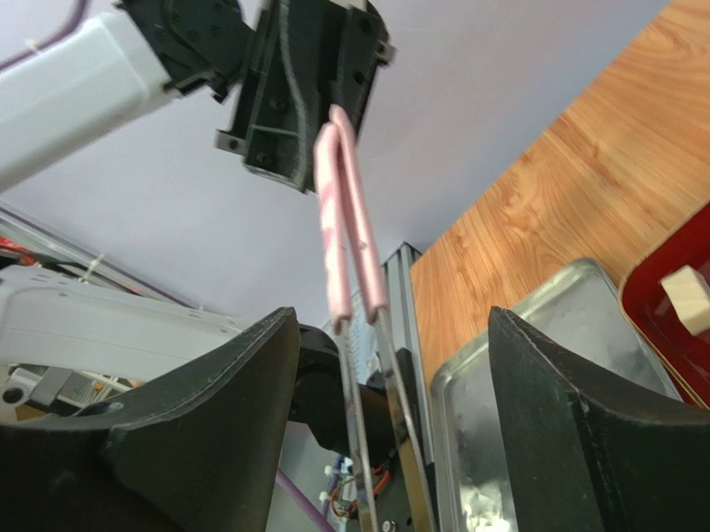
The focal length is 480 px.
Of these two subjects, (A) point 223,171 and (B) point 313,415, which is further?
(A) point 223,171

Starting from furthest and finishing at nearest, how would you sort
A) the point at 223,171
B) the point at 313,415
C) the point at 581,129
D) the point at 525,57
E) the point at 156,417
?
the point at 223,171 → the point at 525,57 → the point at 581,129 → the point at 313,415 → the point at 156,417

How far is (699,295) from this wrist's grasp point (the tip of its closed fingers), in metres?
0.21

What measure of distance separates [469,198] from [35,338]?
502mm

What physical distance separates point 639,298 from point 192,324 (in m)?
0.31

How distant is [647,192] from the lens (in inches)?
13.71

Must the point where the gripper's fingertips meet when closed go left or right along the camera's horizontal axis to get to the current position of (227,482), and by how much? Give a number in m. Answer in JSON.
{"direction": "left", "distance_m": 0.035}

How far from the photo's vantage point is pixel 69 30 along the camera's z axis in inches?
21.60

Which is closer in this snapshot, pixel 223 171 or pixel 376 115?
pixel 376 115

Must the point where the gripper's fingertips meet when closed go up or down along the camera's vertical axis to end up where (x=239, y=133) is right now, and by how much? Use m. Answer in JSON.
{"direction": "up", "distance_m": 0.091}

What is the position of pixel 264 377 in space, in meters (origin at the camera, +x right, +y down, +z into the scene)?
(-0.021, 0.026, 0.115)

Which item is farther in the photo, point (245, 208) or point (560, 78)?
point (245, 208)

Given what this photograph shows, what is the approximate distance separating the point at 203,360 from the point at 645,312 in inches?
11.29

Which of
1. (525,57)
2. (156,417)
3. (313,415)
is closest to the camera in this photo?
(156,417)

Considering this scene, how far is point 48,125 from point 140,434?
11.89 inches

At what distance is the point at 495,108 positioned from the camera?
1.885ft

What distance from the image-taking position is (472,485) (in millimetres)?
343

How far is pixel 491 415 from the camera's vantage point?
363 mm

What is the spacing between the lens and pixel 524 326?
119 mm

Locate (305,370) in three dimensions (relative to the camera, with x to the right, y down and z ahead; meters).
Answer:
(-0.037, 0.081, 0.372)

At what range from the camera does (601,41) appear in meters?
0.53

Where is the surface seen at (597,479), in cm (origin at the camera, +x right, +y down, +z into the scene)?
(3.5, 3.1, 6.6)

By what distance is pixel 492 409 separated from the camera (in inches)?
14.36

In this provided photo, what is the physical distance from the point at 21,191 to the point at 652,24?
78.4 cm

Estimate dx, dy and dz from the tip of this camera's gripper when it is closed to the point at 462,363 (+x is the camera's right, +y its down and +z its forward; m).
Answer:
(0.087, 0.072, 0.278)

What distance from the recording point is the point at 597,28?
52.0 cm

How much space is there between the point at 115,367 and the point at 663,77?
0.51 m
